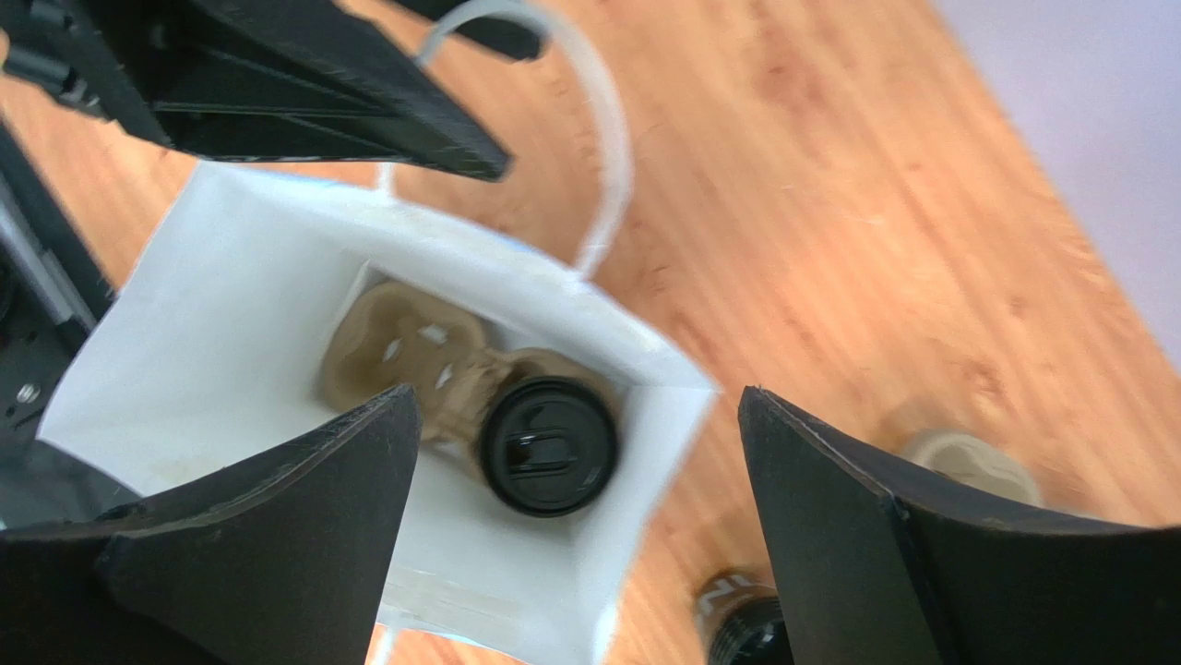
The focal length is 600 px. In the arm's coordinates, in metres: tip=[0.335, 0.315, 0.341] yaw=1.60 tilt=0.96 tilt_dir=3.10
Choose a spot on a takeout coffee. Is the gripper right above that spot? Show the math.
Takeout coffee: pixel (549, 445)
Spot straight below the gripper: (552, 383)
Error right in the image ≈ -0.002 m
Error up in the image ≈ -0.037 m
Image right, in the arm's axes = (cos(yaw), sin(yaw)) = (cos(1.60), sin(1.60)) = (-0.029, 1.000)
Image up, in the arm's axes = (-sin(yaw), cos(yaw)) = (-1.000, -0.029)
Move = error right × image right + error up × image up = -0.002 × (-0.029, 1.000) + (-0.037) × (-1.000, -0.029) = (0.037, -0.001) m
New position = tip + move = (0.335, 0.315) + (0.037, -0.001) = (0.372, 0.314) m
Distance to move = √(0.037² + (-0.001)²) = 0.037 m
Lined up (within 0.02 m)? 0.037 ≥ 0.02, so no
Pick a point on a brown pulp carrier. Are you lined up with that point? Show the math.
Brown pulp carrier: pixel (402, 355)
Spot straight below the gripper: (552, 383)
Error right in the image ≈ -0.106 m
Error up in the image ≈ 0.020 m
Image right, in the arm's axes = (cos(yaw), sin(yaw)) = (cos(1.60), sin(1.60)) = (-0.029, 1.000)
Image up, in the arm's axes = (-sin(yaw), cos(yaw)) = (-1.000, -0.029)
Move = error right × image right + error up × image up = -0.106 × (-0.029, 1.000) + 0.020 × (-1.000, -0.029) = (-0.017, -0.107) m
New position = tip + move = (0.335, 0.315) + (-0.017, -0.107) = (0.318, 0.208) m
Distance to move = √((-0.017)² + (-0.107)²) = 0.108 m
Lined up (within 0.02 m)? 0.108 ≥ 0.02, so no
